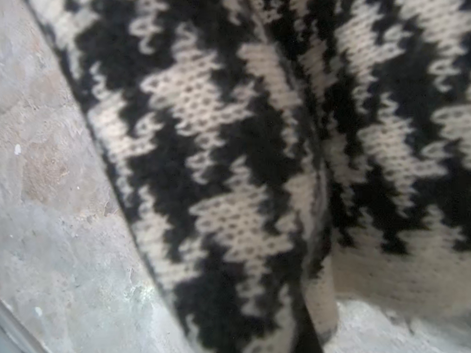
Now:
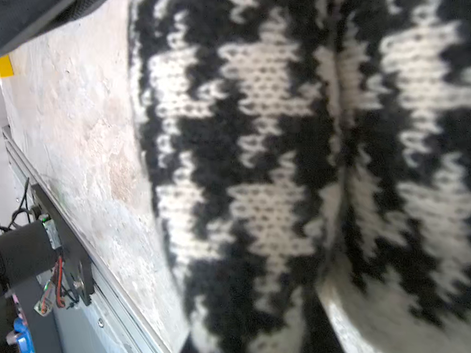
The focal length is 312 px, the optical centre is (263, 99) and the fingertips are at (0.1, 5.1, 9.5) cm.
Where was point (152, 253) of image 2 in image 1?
[76, 263]
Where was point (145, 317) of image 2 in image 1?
[48, 351]
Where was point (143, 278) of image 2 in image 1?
[55, 299]
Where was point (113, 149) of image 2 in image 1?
[35, 137]
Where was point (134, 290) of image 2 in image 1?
[35, 318]
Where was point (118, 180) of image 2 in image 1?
[37, 176]
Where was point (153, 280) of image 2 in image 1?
[71, 299]
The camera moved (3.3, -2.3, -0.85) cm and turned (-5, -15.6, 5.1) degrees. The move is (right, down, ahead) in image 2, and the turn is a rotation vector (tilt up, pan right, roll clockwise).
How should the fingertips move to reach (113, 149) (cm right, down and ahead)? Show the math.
Same point in image 1: (35, 137)
Lens distortion: small
With the camera's turn undone = (35, 137) rotated by (5, 15.6, -5.1) degrees = (150, 120)
Shift in x = 150 - 113 = 37 px
Pixels from centre = 150 - 263 = -113 px
Depth = (focal length × move right - pixels from centre × move ahead) / shift = (312 × 3.3 - (-113) × (-0.85)) / 37 = (1029.6 - 96.05) / 37 = 933.55 / 37 = 25.2 cm
Right of the camera ≈ -12.1 cm
Down from the camera ≈ 3.7 cm
From the fingertips = (right, down, depth) - fingertips = (-12.1, 3.7, 25.2) - (0.1, 5.1, 9.5) = (-12.2, -1.4, 15.7) cm
Between the fingers? no
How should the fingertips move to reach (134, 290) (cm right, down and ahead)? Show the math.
Same point in image 1: (35, 318)
Lens distortion: small
With the camera's turn undone = (35, 318) rotated by (5, 15.6, -5.1) degrees = (168, 268)
Shift in x = 168 - 134 = 34 px
Pixels from centre = 168 - 263 = -95 px
Depth = (focal length × move right - pixels from centre × move ahead) / shift = (312 × 3.3 - (-95) × (-0.85)) / 34 = (1029.6 - 80.75) / 34 = 948.85 / 34 = 27.9 cm
Right of the camera ≈ -11.6 cm
Down from the camera ≈ 15.9 cm
From the fingertips = (right, down, depth) - fingertips = (-11.6, 15.9, 27.9) - (0.1, 5.1, 9.5) = (-11.7, 10.8, 18.4) cm
Between the fingers? no
